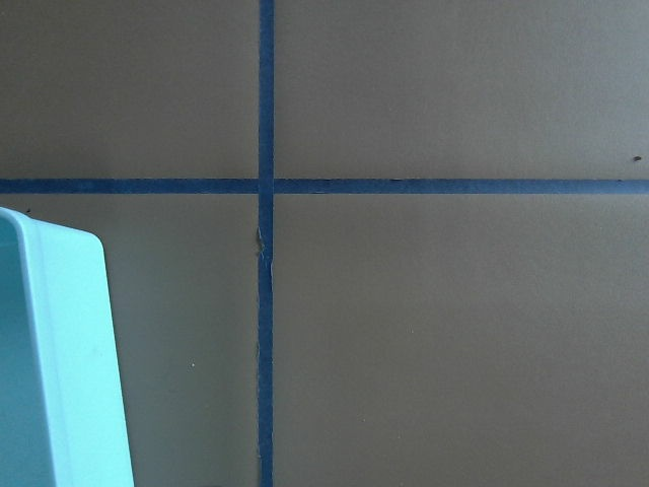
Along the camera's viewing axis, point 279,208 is 317 millimetres out.
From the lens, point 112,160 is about 313 millimetres away.
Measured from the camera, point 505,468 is 323 millimetres away.
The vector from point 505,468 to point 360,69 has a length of 291 millimetres.
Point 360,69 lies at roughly 317 millimetres from the camera.
